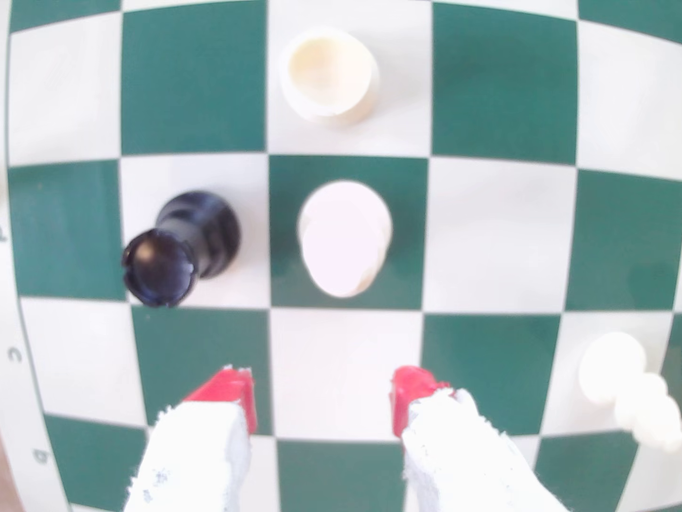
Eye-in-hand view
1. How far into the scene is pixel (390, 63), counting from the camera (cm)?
12.7 cm
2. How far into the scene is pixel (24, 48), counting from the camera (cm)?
12.5 cm
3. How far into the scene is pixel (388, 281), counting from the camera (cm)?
14.0 cm
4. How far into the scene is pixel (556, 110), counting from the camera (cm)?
12.8 cm
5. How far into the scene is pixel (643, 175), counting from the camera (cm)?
13.1 cm
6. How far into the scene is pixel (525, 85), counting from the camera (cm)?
12.7 cm
